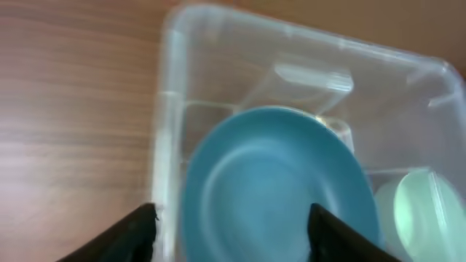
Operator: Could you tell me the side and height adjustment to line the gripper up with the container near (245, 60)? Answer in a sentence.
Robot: Jog 10 mm to the right and 36 mm up.
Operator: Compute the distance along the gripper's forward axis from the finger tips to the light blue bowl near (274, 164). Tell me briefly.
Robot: 146 mm forward.
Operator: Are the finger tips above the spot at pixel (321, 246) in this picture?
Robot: Yes.
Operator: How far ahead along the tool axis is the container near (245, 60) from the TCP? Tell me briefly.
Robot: Approximately 146 mm.
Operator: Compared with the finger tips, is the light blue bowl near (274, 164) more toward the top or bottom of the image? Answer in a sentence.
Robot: The light blue bowl near (274, 164) is closer to the top edge than the finger tips.
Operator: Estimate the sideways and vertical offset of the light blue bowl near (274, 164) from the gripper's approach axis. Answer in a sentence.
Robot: The sideways and vertical offset from the gripper's axis to the light blue bowl near (274, 164) is 44 mm to the right and 74 mm down.
